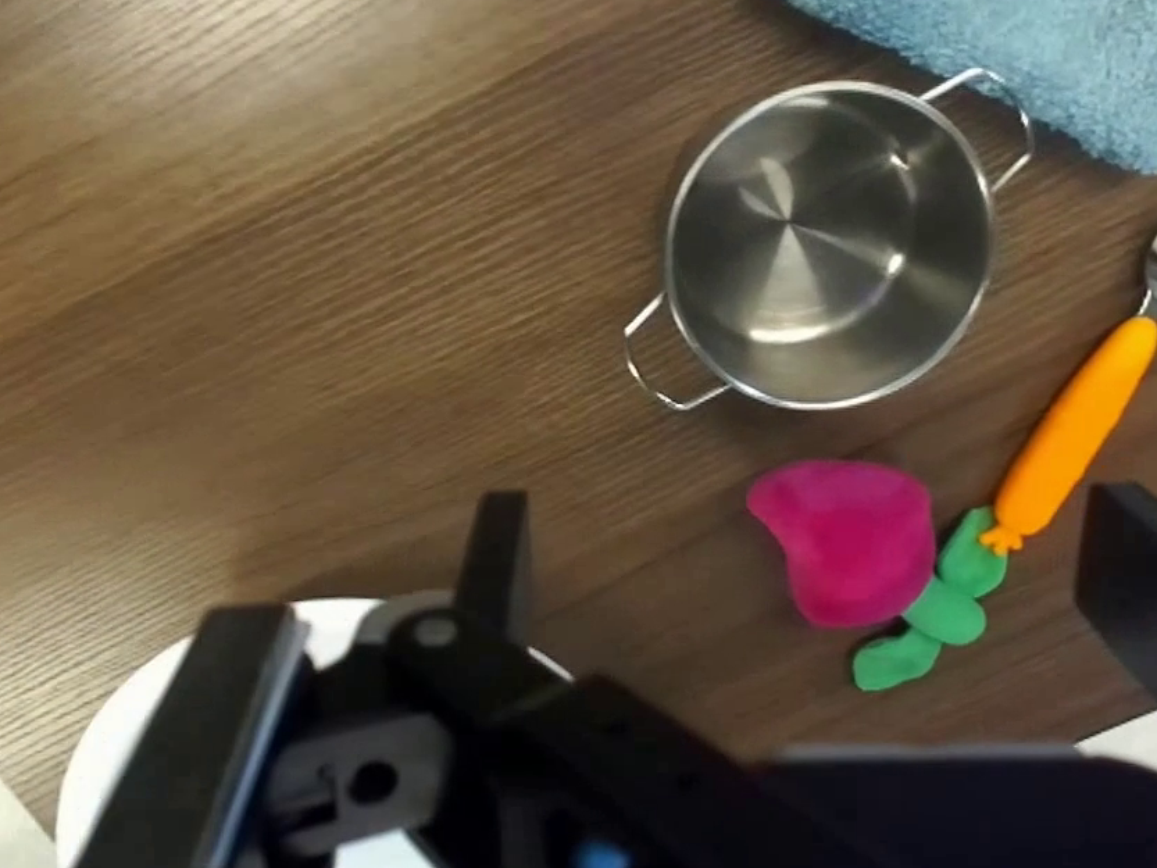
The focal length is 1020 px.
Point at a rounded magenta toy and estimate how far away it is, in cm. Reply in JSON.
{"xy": [849, 542], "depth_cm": 35.3}
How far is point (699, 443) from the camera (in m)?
0.393
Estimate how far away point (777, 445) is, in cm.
39.3
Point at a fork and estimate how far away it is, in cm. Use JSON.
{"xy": [1074, 431], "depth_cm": 38.3}
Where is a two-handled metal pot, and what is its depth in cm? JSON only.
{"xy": [828, 243], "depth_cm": 36.3}
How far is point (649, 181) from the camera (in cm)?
35.9
